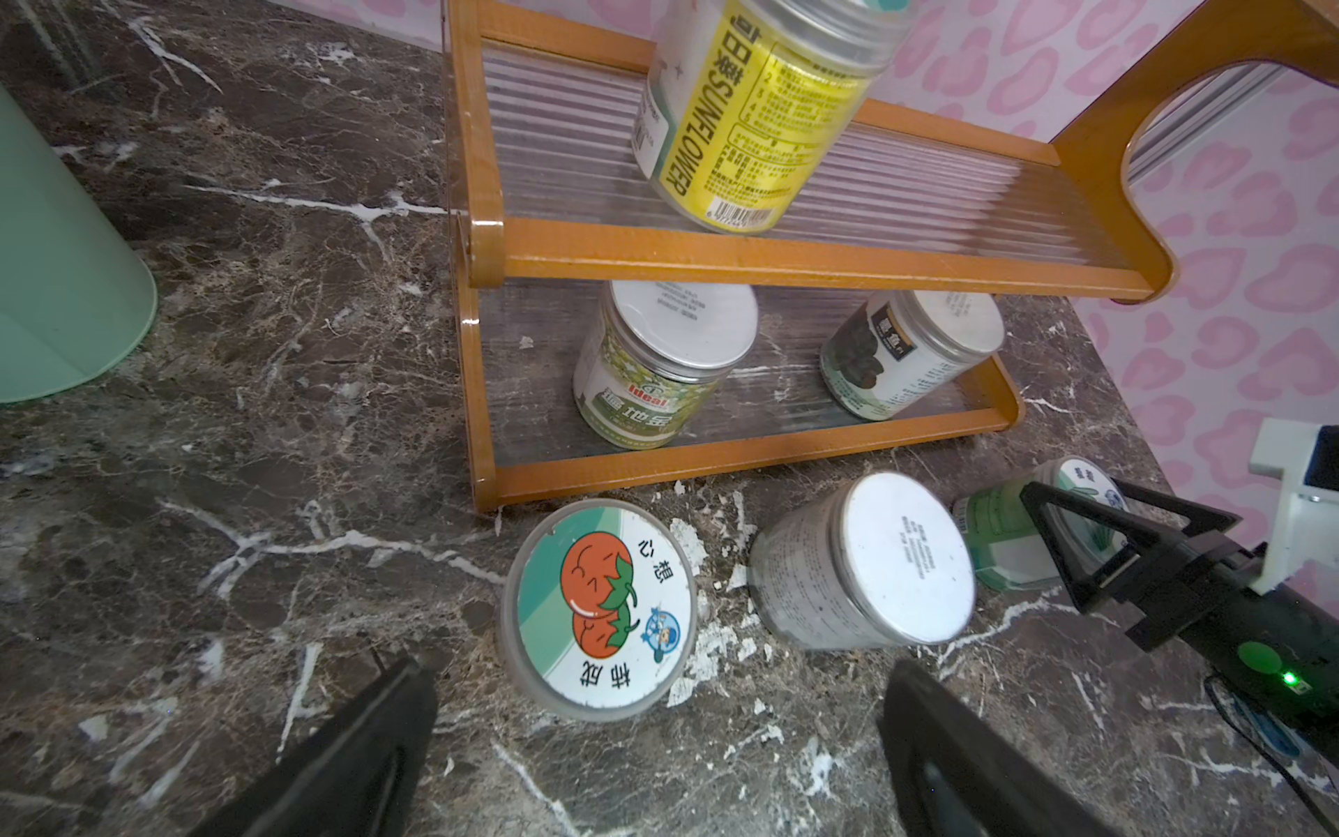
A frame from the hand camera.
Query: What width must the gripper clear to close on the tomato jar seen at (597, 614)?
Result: 8 centimeters
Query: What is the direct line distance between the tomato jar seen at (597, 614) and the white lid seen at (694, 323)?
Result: 13 centimeters
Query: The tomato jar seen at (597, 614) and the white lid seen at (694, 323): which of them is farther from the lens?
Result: the white lid
